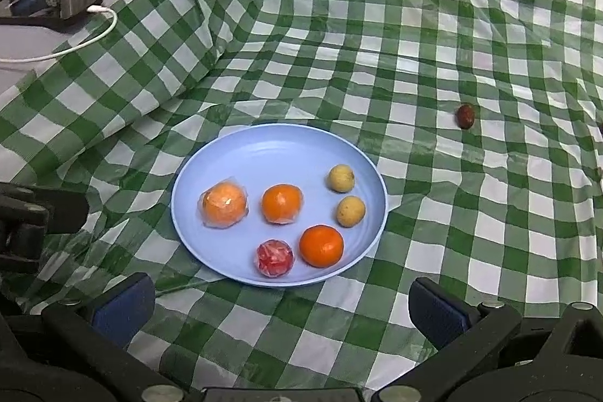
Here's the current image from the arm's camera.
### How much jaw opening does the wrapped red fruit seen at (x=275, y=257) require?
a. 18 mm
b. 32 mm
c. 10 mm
b. 32 mm

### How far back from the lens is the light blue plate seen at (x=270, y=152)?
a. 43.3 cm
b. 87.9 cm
a. 43.3 cm

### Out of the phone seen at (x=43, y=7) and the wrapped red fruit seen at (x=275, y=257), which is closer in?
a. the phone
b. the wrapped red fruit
b. the wrapped red fruit

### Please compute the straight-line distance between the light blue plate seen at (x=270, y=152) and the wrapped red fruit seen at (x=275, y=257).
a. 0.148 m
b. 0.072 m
a. 0.148 m

